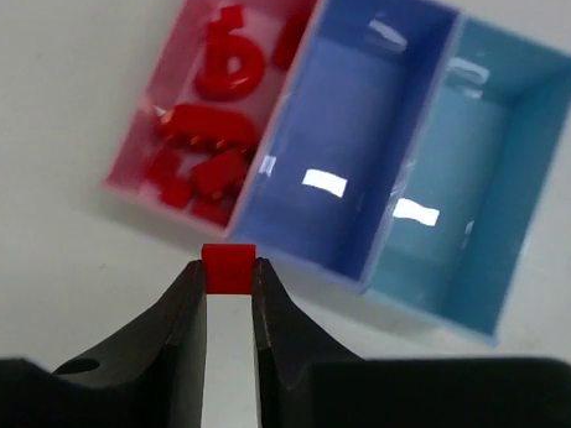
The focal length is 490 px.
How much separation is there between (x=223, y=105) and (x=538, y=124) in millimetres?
196

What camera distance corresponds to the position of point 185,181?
0.310 meters

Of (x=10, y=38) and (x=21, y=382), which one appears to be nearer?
(x=21, y=382)

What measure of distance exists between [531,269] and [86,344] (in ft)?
0.987

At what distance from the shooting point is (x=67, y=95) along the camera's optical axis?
0.325 meters

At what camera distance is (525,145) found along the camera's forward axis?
30.7 cm

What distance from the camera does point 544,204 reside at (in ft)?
1.132

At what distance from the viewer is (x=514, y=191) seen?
0.299 meters

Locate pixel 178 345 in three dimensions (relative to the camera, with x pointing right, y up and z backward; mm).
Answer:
(-18, -22, -82)

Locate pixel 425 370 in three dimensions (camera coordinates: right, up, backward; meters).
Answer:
(0.009, -0.010, -0.034)

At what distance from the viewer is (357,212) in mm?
330

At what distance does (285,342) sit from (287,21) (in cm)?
28.6

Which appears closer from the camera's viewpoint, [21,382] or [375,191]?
[21,382]

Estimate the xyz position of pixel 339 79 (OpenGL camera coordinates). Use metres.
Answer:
(0.037, 0.092, -0.338)

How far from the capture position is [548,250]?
34.2cm

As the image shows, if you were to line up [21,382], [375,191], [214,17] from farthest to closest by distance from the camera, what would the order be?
[214,17], [375,191], [21,382]

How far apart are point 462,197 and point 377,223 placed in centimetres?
9.7

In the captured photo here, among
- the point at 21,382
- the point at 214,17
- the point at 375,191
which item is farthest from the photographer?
the point at 214,17

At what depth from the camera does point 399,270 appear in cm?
33.0

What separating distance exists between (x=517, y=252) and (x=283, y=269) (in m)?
0.139

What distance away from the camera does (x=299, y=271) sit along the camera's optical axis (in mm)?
327

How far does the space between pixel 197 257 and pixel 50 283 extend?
9.9 cm
